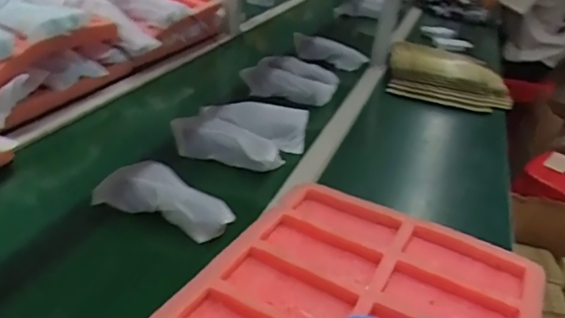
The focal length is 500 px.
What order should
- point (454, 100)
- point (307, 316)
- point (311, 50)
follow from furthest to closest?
1. point (311, 50)
2. point (454, 100)
3. point (307, 316)

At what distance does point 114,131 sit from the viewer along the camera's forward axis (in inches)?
41.27

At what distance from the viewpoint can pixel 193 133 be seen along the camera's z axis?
0.790 metres

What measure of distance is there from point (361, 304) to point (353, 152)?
0.884 meters

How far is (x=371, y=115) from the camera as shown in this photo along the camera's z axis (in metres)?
1.239

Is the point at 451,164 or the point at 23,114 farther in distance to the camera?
the point at 451,164

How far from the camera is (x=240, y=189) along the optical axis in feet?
2.686

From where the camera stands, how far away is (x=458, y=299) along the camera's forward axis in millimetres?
571

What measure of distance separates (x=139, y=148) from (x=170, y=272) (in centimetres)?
46.0

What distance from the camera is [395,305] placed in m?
0.532

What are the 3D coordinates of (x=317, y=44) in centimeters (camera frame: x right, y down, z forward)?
(8.9, -28.8, 127.2)

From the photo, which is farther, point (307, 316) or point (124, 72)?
point (124, 72)

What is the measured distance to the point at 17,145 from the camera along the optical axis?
0.719 m

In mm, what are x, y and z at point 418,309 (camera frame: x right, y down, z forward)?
(144, 160, 537)

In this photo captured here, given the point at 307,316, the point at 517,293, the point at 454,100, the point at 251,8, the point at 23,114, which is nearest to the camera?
the point at 307,316

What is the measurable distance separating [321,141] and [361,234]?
80.4 cm

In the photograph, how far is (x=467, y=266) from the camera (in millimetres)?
633

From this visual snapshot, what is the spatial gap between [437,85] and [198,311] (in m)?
0.864

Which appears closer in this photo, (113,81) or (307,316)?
(307,316)

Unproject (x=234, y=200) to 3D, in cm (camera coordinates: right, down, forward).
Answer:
(-8.0, 6.8, 83.1)

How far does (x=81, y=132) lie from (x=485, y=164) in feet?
2.610

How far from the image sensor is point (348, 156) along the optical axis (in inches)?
55.91

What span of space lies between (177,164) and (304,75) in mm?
402
